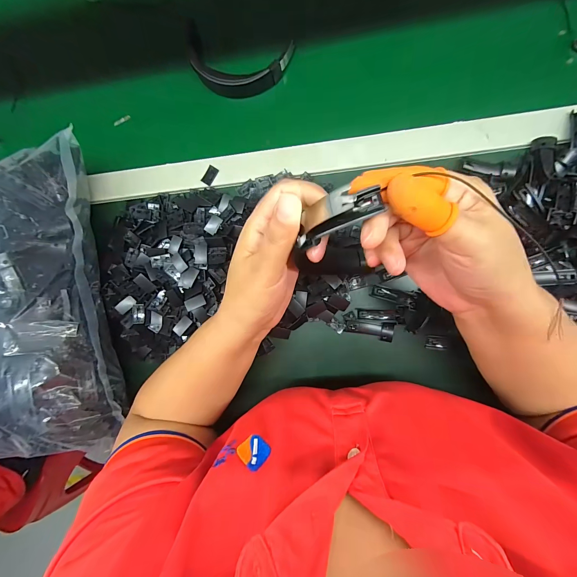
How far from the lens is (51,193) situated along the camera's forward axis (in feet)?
1.071

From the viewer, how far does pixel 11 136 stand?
429 millimetres

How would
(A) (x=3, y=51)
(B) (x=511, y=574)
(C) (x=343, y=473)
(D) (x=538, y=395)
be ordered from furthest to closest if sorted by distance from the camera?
(A) (x=3, y=51)
(D) (x=538, y=395)
(C) (x=343, y=473)
(B) (x=511, y=574)

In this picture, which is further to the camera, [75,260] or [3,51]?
[3,51]

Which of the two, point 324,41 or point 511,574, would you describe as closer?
point 511,574

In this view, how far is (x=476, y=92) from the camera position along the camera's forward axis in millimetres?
499

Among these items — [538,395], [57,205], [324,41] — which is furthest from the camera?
[324,41]

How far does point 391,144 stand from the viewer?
350 millimetres

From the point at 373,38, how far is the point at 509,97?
27.1cm

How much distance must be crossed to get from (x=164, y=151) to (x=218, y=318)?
44.9 cm

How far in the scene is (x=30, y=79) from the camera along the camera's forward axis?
1.405 ft

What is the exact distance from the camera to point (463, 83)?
0.504m

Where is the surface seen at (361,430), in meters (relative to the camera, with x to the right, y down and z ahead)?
(0.061, 0.120, 0.232)

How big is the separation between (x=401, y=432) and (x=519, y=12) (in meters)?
0.627

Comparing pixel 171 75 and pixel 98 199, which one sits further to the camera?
pixel 171 75

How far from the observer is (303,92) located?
0.588 meters

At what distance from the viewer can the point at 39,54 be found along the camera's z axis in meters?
0.426

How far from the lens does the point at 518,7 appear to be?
0.416 metres

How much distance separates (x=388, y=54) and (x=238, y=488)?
2.370 feet

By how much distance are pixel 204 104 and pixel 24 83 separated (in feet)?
0.894

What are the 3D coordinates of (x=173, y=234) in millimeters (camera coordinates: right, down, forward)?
(-154, -72, 366)

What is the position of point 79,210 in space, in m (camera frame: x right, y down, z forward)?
(-0.270, -0.101, 0.356)

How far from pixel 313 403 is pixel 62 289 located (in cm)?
30.5
